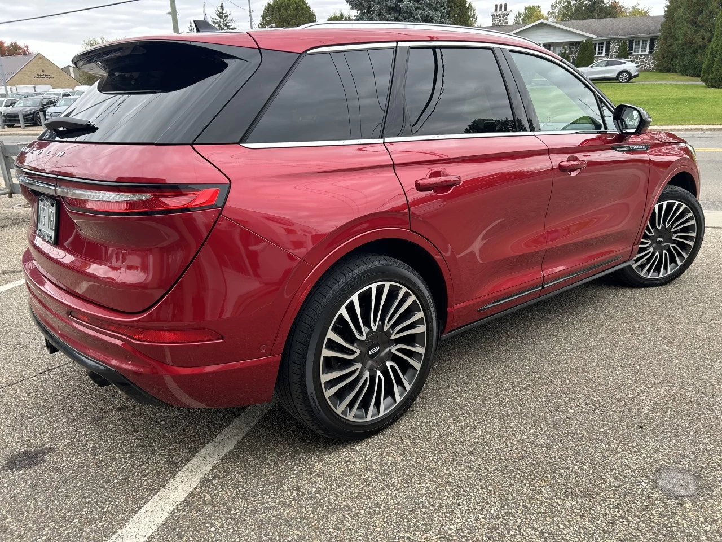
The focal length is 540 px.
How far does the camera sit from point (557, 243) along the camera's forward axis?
3.14m

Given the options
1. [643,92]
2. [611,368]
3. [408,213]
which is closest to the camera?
[408,213]

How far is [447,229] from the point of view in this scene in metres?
2.49

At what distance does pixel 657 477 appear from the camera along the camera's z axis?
7.05 feet

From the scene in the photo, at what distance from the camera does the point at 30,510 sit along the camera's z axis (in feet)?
6.68

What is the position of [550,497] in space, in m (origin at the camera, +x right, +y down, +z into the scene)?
(0.72, 0.86, 2.05)

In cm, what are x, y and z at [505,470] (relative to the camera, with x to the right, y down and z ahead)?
(60, 82, 221)

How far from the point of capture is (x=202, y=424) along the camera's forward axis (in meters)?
2.58

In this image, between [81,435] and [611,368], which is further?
[611,368]

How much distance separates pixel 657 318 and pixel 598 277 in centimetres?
52

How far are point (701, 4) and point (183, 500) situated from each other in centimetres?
4840

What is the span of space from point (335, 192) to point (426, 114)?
738mm

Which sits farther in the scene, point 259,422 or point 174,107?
point 259,422

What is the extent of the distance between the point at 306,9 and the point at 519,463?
62.8 m

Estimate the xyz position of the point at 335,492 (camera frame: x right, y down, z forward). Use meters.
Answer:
(-0.10, 0.87, 2.12)

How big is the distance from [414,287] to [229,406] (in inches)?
37.0

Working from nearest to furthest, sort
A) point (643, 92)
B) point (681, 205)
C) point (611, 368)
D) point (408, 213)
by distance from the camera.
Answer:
point (408, 213), point (611, 368), point (681, 205), point (643, 92)

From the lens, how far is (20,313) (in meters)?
3.96

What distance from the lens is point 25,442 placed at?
246 cm

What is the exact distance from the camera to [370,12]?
80.2 feet

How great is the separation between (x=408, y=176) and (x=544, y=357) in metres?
1.53

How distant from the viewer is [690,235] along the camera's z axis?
13.8ft

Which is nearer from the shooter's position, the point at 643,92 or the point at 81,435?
the point at 81,435
